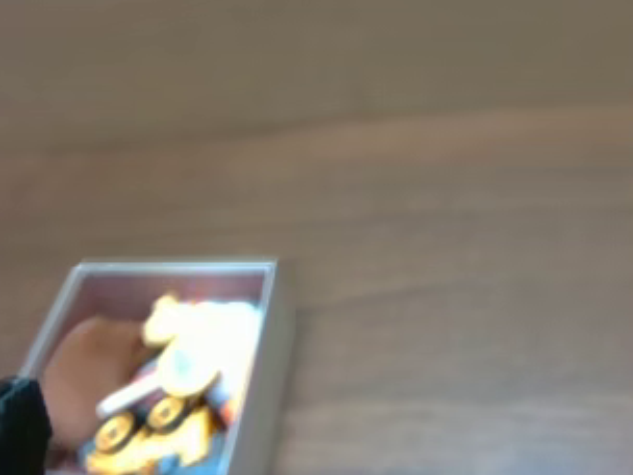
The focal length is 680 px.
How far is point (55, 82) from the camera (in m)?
0.823
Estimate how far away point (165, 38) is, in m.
0.769
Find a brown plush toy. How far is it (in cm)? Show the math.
Position in the image: (100, 353)
Endpoints: (55, 353), (110, 393)
Size in the image = √((110 - 55)² + (393 - 353)²) = 68 px
Physical size ≈ 5.8 cm
Distance = focal length · physical size / size in the image = 680 · 5.8 / 68 = 58.0 cm
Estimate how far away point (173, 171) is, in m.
0.833
